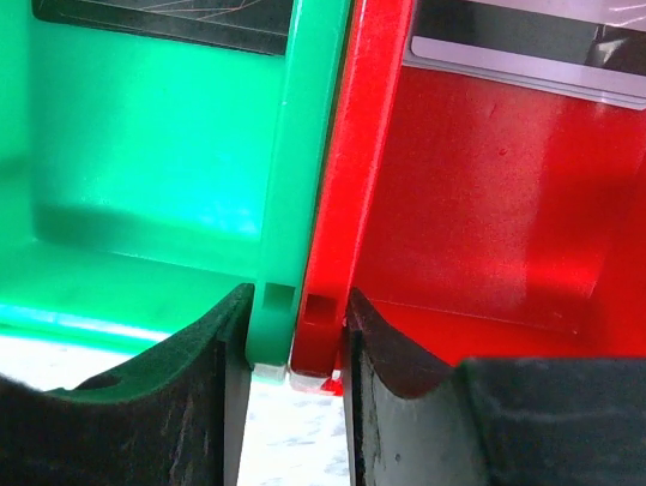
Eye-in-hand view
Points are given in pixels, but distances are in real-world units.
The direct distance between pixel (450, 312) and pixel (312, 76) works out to 12.9 cm.
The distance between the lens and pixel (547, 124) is 16.4 cm.
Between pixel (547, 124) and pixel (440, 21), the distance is 5.2 cm.
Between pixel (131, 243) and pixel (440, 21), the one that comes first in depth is pixel (440, 21).
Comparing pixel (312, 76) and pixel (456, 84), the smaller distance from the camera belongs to pixel (312, 76).
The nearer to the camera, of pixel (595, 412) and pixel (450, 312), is pixel (595, 412).
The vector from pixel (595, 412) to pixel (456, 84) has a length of 14.6 cm.
